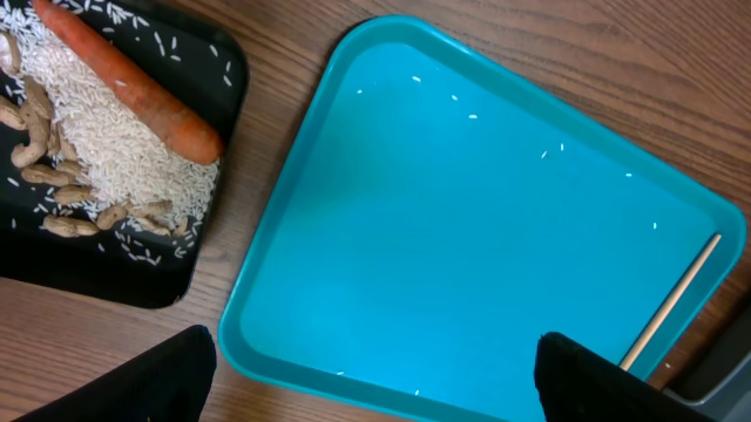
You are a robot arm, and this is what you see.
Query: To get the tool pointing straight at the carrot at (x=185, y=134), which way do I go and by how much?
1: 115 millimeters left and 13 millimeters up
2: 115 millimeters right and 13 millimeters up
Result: 1: 115 millimeters left and 13 millimeters up
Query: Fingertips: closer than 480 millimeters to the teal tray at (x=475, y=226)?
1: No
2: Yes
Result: 2: Yes
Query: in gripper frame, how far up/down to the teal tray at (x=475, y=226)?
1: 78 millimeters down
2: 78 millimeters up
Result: 1: 78 millimeters down
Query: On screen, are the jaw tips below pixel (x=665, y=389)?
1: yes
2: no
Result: 2: no
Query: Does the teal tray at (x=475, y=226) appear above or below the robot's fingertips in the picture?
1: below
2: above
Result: 2: above
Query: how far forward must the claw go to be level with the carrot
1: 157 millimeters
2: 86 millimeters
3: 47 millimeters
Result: 1: 157 millimeters
